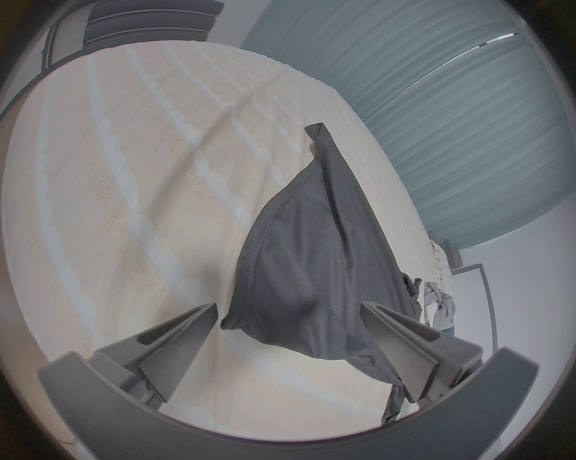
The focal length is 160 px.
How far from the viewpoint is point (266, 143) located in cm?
19.1

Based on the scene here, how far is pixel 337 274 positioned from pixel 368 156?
527mm

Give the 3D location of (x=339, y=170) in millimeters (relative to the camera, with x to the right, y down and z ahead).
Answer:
(92, -105, 254)

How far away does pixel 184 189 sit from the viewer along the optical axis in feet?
0.363

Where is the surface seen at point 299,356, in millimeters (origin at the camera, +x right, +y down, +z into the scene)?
(12, 120, 122)

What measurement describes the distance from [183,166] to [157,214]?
5.0 centimetres

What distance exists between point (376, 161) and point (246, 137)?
61.4cm

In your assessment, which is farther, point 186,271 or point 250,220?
point 250,220

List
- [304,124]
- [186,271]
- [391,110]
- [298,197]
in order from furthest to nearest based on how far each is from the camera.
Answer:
[391,110], [304,124], [298,197], [186,271]

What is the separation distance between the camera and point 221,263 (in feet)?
0.359

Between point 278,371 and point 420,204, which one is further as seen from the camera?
point 420,204

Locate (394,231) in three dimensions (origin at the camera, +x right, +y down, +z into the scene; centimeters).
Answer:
(31.0, 0.4, 39.8)

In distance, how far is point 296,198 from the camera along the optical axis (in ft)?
0.607

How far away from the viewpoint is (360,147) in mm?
491

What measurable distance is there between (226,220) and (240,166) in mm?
65

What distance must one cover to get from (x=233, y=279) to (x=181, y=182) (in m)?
0.089

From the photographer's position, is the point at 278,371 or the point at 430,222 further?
the point at 430,222

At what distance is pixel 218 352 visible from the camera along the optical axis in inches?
3.39

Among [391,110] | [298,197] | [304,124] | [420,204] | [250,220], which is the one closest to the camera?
[250,220]

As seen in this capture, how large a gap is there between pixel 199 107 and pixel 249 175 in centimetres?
12.1

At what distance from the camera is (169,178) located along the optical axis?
0.346 feet

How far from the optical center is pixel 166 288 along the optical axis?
0.082 metres

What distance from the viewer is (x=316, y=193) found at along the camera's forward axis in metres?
0.211
